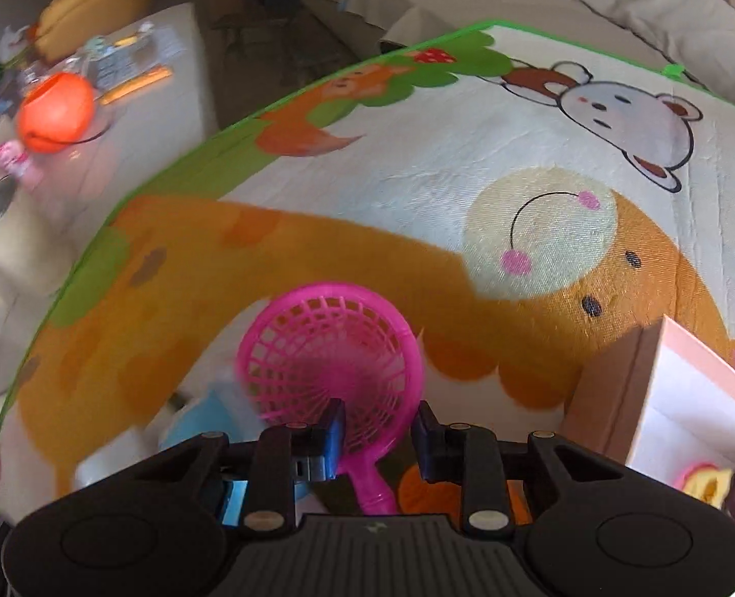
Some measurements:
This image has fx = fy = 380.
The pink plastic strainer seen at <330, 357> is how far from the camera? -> 14.2 cm.
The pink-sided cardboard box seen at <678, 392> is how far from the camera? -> 14.3 cm.
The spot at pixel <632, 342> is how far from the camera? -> 14.0 cm.
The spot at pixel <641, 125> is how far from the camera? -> 32.9 cm.
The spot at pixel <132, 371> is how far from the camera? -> 19.1 cm.
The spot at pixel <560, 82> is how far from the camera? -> 38.3 cm.
